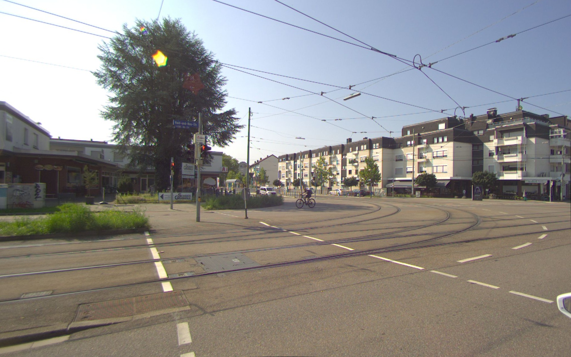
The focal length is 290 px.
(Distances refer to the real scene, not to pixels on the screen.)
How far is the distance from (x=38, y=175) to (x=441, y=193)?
194 ft

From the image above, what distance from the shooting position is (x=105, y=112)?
2834 centimetres

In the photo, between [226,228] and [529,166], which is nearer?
[226,228]

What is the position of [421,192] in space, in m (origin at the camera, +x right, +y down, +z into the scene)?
(24.29, 2.04, 53.13)

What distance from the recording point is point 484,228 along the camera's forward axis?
11230mm

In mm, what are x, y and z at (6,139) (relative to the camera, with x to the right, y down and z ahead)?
(-20804, -2929, 21677)

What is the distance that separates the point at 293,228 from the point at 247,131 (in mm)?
30103

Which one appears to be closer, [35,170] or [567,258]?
[567,258]

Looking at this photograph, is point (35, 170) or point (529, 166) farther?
point (529, 166)

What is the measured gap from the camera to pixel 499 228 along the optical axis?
11.1m

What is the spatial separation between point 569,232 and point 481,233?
11.2 feet

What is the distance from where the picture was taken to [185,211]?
1800 cm

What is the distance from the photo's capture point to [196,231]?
961cm

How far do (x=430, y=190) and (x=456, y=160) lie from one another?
8905 mm

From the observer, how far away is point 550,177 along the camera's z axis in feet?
171

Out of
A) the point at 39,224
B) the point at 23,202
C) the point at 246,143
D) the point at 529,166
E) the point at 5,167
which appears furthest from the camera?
the point at 529,166

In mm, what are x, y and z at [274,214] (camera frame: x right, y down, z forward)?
(-673, 1685, 15053)

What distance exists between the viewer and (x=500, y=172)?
167 ft

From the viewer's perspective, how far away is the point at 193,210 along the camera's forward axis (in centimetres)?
1802

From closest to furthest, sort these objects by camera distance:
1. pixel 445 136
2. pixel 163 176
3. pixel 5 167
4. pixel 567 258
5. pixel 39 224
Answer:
pixel 567 258
pixel 39 224
pixel 5 167
pixel 163 176
pixel 445 136

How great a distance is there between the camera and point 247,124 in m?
39.1

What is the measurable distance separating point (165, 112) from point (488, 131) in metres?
55.5

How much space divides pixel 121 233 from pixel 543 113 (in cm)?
7396
